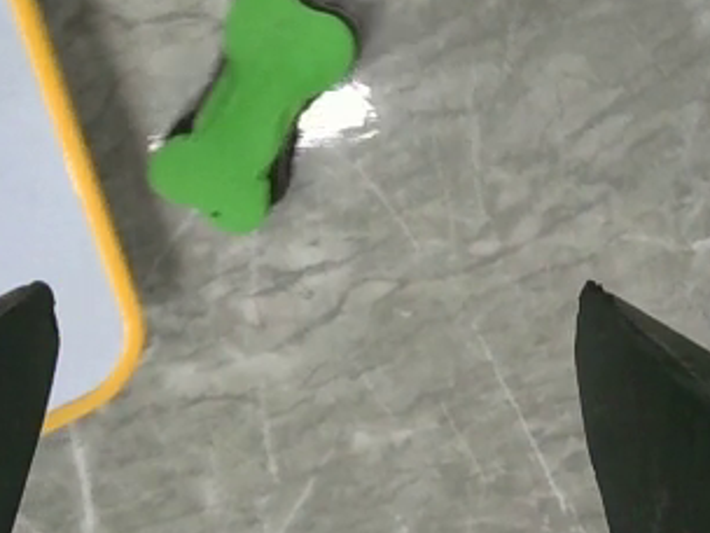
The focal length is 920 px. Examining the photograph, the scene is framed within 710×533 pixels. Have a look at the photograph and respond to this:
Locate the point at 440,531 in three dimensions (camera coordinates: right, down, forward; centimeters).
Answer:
(3.2, 10.0, 35.5)

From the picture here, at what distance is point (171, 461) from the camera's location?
354 millimetres

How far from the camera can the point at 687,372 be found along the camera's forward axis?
10.9cm

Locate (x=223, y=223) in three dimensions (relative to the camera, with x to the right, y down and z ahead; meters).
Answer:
(-0.039, -0.013, 0.272)

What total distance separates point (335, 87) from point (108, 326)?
0.360 feet

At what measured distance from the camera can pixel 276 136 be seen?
25.5cm

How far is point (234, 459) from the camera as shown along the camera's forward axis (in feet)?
1.15

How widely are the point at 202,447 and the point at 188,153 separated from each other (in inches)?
5.21

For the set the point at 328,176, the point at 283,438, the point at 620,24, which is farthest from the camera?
the point at 283,438

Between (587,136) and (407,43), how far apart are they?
0.06 m

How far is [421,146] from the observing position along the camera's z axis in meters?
0.27

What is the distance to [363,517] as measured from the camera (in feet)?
1.17

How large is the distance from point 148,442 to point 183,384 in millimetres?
33

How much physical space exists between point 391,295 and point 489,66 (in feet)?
0.27

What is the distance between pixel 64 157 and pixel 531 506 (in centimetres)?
20.6

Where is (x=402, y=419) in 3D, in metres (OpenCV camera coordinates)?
(0.017, 0.053, 0.329)

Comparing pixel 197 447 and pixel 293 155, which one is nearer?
pixel 293 155

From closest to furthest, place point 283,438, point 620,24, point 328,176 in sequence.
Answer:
1. point 620,24
2. point 328,176
3. point 283,438

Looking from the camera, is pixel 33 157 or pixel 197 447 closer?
pixel 33 157

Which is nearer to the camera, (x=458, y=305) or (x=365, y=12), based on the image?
(x=365, y=12)

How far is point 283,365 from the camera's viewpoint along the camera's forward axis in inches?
12.73

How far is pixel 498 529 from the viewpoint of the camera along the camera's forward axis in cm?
35.1

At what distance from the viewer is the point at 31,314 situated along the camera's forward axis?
0.465 ft
